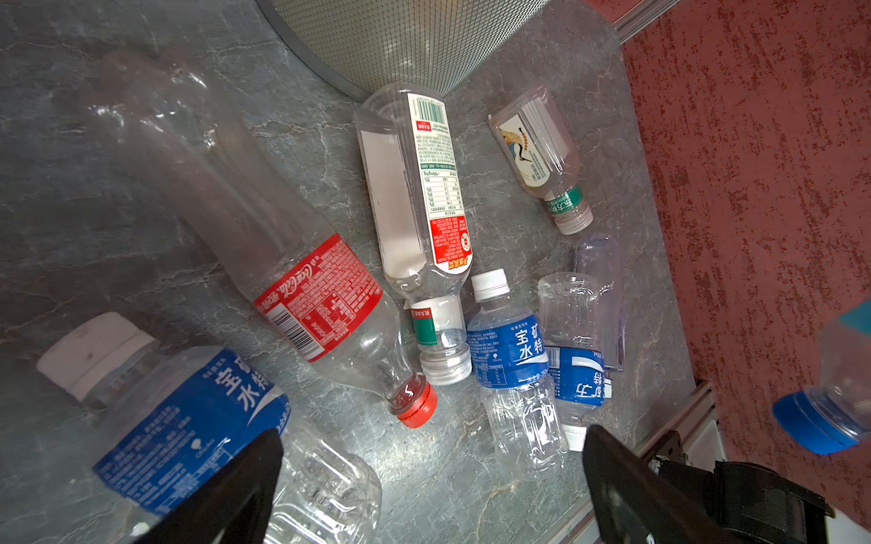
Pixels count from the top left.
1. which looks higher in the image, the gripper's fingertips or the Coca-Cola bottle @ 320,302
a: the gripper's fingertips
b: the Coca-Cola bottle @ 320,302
b
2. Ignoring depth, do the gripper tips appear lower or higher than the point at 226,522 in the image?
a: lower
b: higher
b
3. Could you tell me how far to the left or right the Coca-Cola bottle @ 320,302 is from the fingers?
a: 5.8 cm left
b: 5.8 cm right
a
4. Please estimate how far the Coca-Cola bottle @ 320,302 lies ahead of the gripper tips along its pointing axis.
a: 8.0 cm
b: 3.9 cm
a
